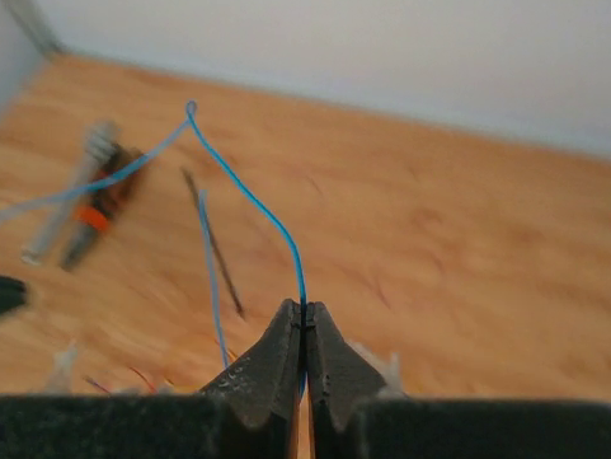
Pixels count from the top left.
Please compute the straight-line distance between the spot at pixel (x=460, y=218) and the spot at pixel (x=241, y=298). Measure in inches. 11.1 in.
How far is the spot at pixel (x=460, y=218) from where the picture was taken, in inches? 23.7 in.
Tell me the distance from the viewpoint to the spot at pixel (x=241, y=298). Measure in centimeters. 59.1 cm.
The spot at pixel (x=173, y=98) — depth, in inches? 31.4 in.
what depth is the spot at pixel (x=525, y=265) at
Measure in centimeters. 55.7 cm.
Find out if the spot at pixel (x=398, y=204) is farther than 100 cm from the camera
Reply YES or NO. NO.
